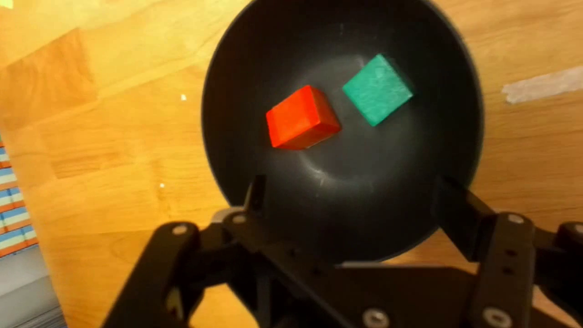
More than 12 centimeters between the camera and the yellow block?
not in the image
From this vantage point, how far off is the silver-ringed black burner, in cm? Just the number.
no silver-ringed black burner in this image
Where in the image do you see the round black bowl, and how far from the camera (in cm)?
(360, 156), 25.4 centimeters
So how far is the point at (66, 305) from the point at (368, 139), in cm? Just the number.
53.7
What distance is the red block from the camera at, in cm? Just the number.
22.8
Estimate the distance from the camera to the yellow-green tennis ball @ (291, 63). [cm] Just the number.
not in this picture
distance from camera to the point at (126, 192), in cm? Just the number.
39.1
